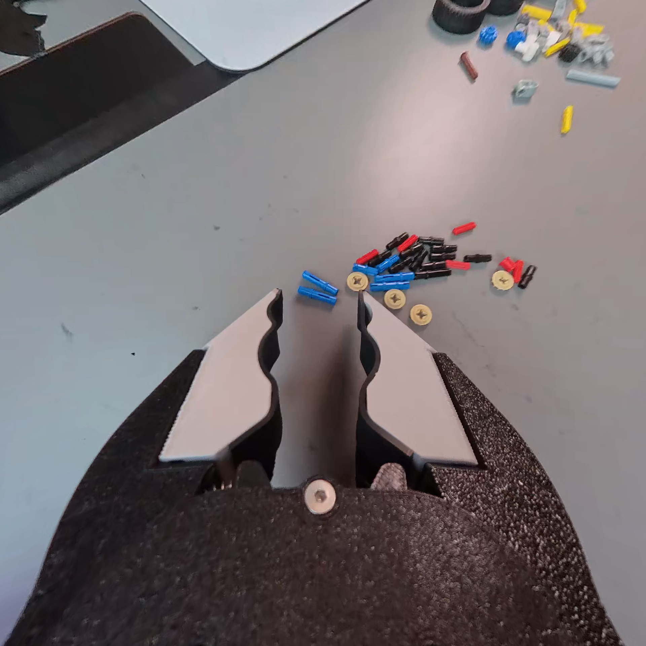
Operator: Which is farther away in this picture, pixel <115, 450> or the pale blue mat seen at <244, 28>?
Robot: pale blue mat seen at <244, 28>
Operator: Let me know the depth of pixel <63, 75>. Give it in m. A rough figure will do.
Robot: 0.21
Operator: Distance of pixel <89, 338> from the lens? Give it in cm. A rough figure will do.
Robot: 16
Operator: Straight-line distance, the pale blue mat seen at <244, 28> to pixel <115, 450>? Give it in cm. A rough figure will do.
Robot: 31
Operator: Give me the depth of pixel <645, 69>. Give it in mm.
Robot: 222
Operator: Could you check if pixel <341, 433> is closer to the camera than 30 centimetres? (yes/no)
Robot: Yes
